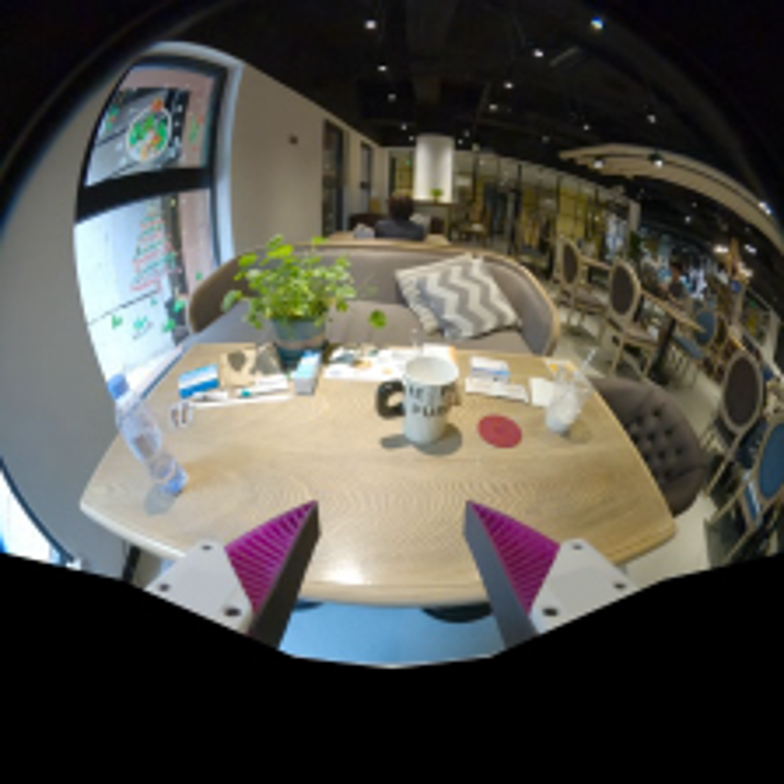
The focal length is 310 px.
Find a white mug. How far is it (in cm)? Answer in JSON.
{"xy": [428, 386], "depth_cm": 44.9}
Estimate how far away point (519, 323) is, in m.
1.426
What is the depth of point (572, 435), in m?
0.551
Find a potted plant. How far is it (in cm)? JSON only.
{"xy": [292, 292], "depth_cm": 61.1}
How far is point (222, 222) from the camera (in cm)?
152.0
